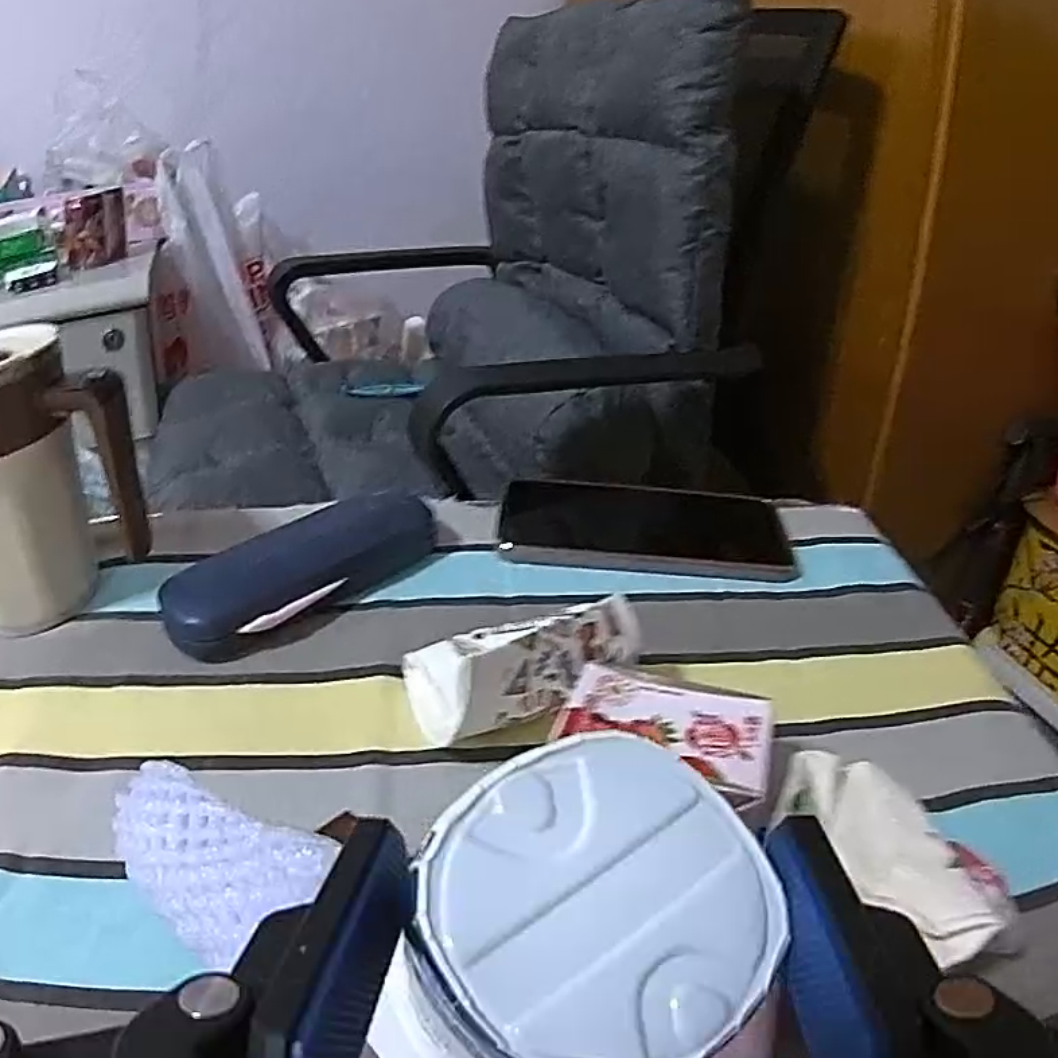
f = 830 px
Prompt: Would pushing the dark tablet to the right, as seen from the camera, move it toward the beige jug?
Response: no

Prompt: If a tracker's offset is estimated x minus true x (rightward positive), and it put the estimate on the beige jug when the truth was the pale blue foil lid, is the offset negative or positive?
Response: negative

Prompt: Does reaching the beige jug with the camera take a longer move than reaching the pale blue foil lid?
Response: yes

